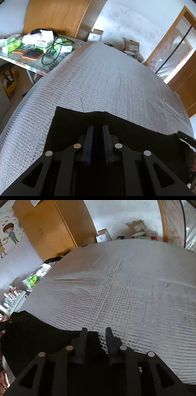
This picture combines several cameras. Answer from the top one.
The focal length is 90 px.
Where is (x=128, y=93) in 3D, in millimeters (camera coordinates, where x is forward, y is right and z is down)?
(234, 80, -13)

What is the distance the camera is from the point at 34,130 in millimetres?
104

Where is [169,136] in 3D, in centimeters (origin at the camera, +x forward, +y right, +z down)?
(19.6, 21.0, 10.8)

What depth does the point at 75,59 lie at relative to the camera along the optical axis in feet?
0.800

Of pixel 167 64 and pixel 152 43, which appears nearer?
pixel 152 43

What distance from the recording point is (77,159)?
0.206 ft

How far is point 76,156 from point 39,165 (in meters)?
0.033

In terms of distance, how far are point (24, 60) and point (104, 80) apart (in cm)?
44.3

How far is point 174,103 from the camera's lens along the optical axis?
396 millimetres

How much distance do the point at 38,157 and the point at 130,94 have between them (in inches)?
9.38

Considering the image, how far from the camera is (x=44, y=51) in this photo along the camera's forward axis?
0.416 metres

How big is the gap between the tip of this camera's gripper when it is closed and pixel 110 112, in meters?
0.049

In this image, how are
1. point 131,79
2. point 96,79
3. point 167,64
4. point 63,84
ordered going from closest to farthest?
point 63,84 → point 96,79 → point 131,79 → point 167,64

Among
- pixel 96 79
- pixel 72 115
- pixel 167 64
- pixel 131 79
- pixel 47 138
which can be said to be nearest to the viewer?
pixel 47 138

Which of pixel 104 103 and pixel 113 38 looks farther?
pixel 113 38

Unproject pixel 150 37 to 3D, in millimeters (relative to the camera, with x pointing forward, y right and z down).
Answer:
(982, 747, -898)

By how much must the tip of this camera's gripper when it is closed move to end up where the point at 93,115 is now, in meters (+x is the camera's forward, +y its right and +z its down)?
(0.021, -0.008, -0.015)

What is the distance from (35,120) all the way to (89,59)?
22.4 centimetres

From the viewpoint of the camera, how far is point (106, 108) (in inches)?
6.78

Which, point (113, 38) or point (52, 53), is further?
point (113, 38)

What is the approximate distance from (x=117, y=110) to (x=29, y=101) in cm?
16.7

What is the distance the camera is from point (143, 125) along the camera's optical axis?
0.184 meters

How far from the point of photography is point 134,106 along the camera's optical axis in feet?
0.691

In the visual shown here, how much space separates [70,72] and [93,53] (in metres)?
0.164

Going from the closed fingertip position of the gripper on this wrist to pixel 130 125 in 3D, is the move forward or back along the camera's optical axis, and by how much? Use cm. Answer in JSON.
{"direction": "forward", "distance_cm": 3.5}

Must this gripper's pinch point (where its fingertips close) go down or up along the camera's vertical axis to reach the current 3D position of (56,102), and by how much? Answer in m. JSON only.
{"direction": "up", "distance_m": 0.035}

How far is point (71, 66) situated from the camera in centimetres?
21.6
